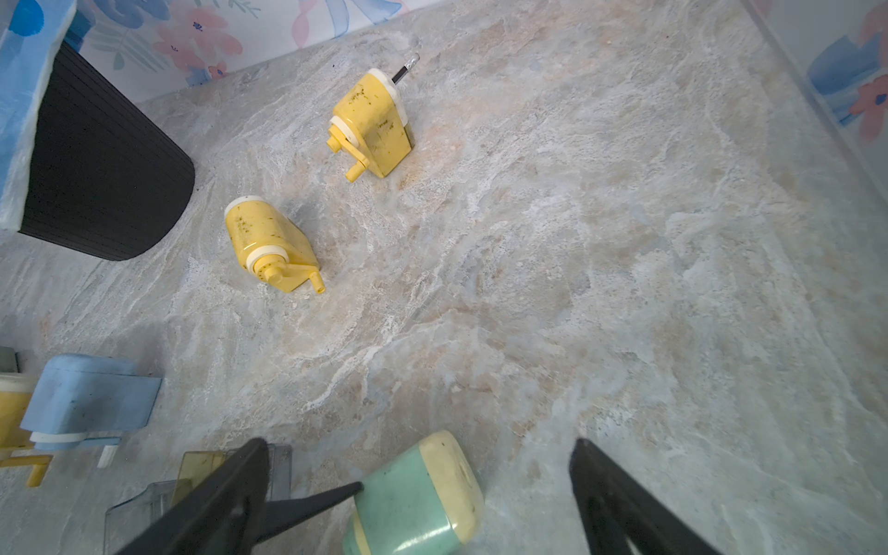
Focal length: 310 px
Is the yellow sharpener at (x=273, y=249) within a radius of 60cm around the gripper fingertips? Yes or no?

Yes

